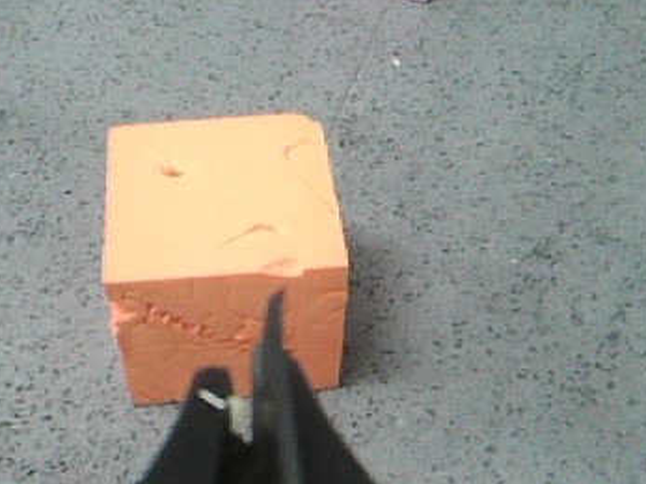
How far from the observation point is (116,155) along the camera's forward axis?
0.256 meters

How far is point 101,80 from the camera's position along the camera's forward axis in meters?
0.367

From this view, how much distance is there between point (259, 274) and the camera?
0.759ft

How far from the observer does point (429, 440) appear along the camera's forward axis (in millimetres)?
270

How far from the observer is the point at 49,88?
36.3cm

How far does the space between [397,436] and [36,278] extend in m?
0.128

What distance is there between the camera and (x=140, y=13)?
397mm

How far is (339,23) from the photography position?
396mm

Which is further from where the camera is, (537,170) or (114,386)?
(537,170)

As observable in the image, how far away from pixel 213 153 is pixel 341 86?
0.405 ft

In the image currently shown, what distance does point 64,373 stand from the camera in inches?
10.93

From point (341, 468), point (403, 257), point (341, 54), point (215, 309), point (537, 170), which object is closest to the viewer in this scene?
point (341, 468)

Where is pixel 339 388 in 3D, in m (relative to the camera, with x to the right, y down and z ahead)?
(0.005, 0.043, 0.279)

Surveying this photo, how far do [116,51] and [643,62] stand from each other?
8.53 inches

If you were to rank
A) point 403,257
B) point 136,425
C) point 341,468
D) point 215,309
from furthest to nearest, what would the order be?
point 403,257 → point 136,425 → point 215,309 → point 341,468

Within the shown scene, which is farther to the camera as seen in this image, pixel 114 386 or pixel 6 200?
pixel 6 200

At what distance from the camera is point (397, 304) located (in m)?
0.300

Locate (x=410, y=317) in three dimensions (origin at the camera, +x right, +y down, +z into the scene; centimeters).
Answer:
(2.7, 2.4, 29.7)

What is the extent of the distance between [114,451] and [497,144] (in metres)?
0.181

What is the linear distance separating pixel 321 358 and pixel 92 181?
0.120 meters

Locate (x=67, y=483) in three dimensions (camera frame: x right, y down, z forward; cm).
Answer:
(-7.1, 6.7, 25.5)

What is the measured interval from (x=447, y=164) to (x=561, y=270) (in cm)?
5.8

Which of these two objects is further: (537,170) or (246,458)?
(537,170)
